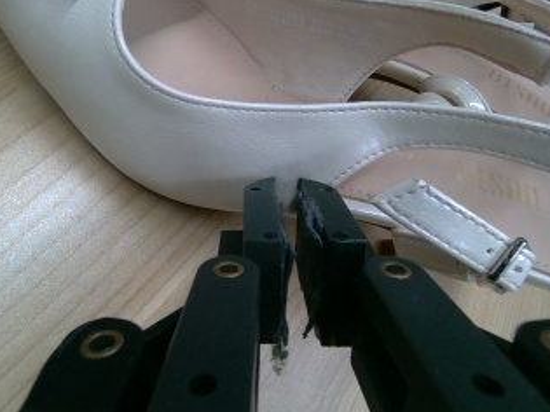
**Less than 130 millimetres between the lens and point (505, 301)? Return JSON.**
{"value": false}

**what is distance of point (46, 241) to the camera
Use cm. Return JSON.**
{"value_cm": 10.2}

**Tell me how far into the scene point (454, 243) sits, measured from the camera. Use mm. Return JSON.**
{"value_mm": 84}

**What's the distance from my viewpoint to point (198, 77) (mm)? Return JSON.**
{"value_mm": 131}

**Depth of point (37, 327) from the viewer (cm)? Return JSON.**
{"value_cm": 9.4}

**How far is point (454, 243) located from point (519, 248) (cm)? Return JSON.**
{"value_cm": 1.3}

